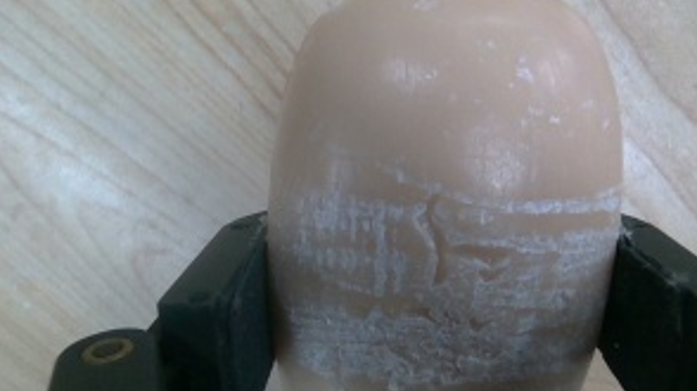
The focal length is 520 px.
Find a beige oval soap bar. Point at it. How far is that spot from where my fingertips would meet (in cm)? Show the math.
Where the fingertips would meet: at (445, 261), depth ~ 11.2 cm
Beige oval soap bar: at (449, 157), depth ~ 6.5 cm
Ahead = object depth - fingertip depth = 6.5 - 11.2 = -4.7 cm
Right of the fingertips ~ -0.3 cm
Down from the fingertips ~ -1.6 cm
Total distance = sqrt(ahead**2 + right**2 + down**2) = sqrt((-4.7)**2 + (-0.3)**2 + (-1.6)**2) = 5.0 cm
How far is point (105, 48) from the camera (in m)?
0.107
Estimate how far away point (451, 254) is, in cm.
6.7
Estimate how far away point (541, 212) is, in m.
0.067
